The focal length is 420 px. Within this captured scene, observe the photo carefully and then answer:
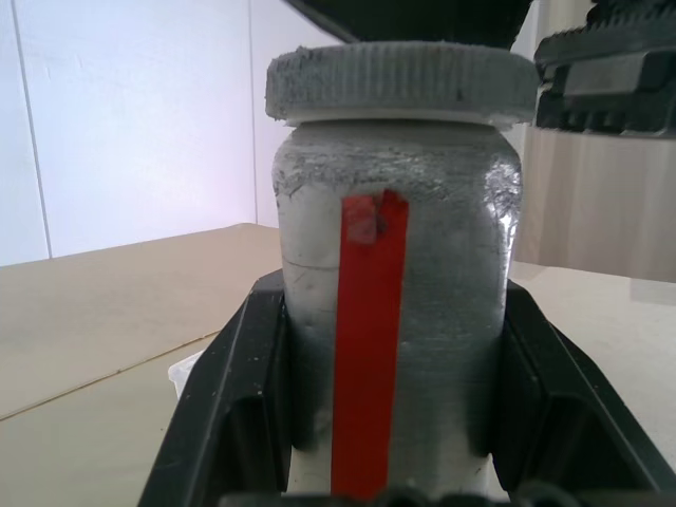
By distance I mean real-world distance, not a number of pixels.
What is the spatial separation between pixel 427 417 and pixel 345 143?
0.04 metres

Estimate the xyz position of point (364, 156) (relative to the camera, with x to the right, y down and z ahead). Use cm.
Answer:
(0.4, -1.4, 6.1)

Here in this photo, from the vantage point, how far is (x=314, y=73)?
60 mm

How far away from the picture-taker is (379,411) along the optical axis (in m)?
0.07

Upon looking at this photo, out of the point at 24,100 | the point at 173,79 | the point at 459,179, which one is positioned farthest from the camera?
the point at 173,79

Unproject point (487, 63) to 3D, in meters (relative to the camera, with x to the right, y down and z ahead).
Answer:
(0.021, -0.027, 0.059)

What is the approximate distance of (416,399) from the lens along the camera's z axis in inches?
2.59

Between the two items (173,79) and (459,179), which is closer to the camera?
(459,179)

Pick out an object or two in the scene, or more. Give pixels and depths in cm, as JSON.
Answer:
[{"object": "jar", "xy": [396, 305], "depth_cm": 6.2}, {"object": "lid", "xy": [398, 81], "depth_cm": 5.7}]

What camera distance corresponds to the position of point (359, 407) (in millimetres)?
65

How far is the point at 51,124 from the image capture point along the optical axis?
1.893ft

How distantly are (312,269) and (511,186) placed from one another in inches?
1.33

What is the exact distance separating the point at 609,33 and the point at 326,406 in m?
0.10

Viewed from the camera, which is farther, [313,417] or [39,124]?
[39,124]

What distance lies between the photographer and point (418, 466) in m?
0.07

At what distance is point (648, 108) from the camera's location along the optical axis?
3.13 inches

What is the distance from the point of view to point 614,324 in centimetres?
38.1

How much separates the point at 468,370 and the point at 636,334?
0.38 meters
